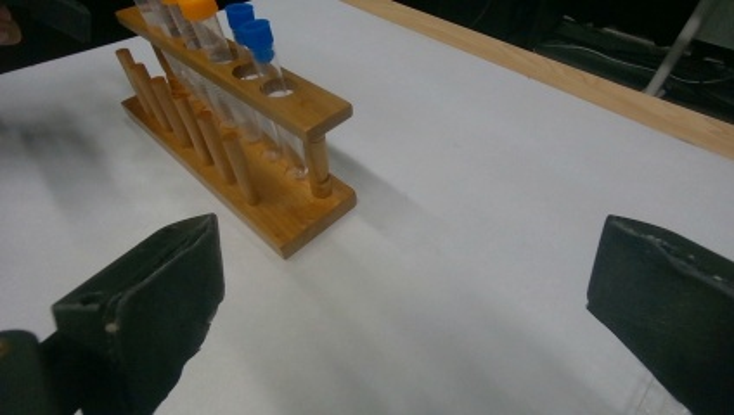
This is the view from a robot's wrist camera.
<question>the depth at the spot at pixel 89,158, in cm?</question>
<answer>Approx. 31.5 cm</answer>
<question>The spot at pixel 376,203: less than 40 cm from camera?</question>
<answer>Yes</answer>
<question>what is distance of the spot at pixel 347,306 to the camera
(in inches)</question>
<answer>Approx. 8.8 in</answer>
